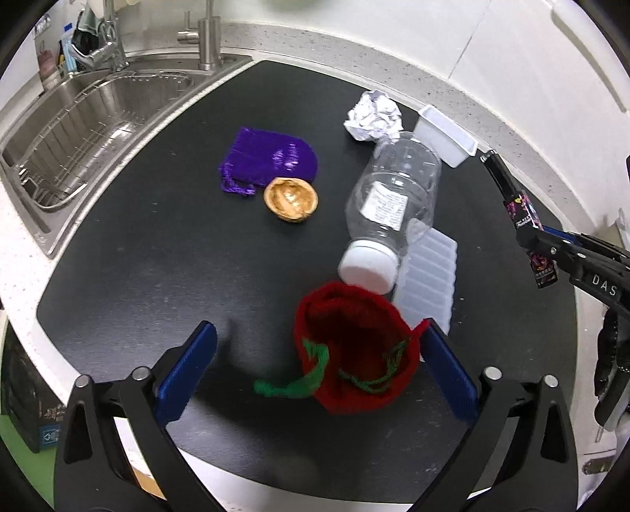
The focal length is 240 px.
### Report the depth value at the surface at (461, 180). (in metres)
Roughly 0.242 metres from the viewpoint.

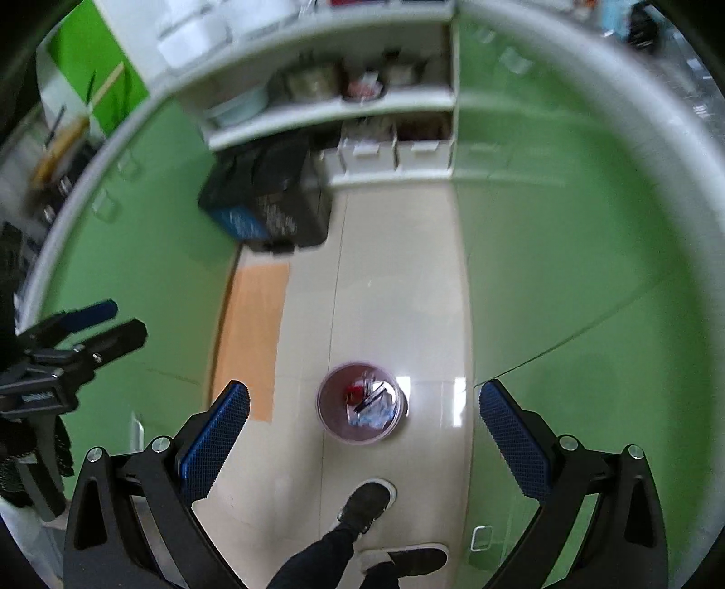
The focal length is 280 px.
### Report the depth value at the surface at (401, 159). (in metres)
Roughly 0.952 metres from the viewpoint.

